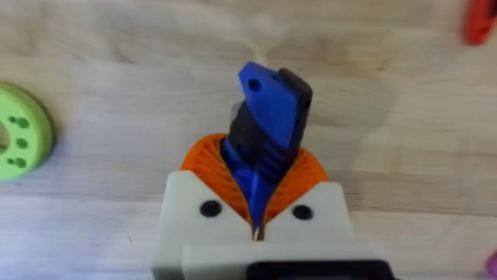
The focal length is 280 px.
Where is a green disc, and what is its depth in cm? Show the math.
Pixel: (25, 120)
Edge pixels: (26, 94), (26, 173)
Span in pixels = 173 - 94 = 79 px
True span: about 7.3 cm
Depth = focal length * true span / span in pixels = 280 * 7.3 / 79 = 25.9 cm
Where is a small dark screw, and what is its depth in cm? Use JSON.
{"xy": [211, 208], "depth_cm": 13.9}
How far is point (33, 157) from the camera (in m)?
0.260
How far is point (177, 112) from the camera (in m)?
0.275
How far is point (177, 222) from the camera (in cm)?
13.2
